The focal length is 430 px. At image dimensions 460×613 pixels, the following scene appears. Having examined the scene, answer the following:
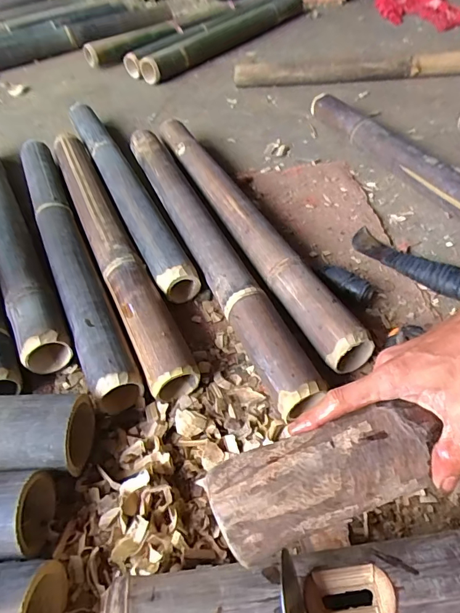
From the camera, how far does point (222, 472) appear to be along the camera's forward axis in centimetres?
30.3

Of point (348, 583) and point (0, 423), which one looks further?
point (0, 423)

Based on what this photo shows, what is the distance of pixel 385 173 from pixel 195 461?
0.614m

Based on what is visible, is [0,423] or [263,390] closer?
[0,423]

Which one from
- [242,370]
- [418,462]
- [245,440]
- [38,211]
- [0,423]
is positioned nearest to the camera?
[418,462]

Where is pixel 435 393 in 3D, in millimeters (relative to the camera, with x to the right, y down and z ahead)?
(135, 57, 287)

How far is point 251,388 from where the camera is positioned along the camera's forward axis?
521 mm

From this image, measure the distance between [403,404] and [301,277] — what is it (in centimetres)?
27.1

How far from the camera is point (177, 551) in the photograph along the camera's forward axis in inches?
15.33

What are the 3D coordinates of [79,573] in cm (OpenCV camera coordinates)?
(-13.4, 23.8, 38.7)

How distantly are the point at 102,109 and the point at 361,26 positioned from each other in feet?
2.457

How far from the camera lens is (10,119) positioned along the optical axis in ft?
3.650

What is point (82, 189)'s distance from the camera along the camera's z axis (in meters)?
0.738

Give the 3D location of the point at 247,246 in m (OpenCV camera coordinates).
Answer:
(0.025, -0.085, 0.618)

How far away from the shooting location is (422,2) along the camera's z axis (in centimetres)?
123.1

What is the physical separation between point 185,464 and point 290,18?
4.458ft

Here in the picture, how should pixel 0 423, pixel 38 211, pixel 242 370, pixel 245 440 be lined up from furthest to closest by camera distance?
pixel 38 211
pixel 242 370
pixel 245 440
pixel 0 423

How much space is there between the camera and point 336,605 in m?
0.303

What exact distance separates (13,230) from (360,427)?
0.601 meters

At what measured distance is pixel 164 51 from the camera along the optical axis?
45.97 inches

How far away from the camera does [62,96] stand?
1.199 meters

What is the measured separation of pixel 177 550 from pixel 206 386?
182 millimetres

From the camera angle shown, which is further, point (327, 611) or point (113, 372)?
point (113, 372)
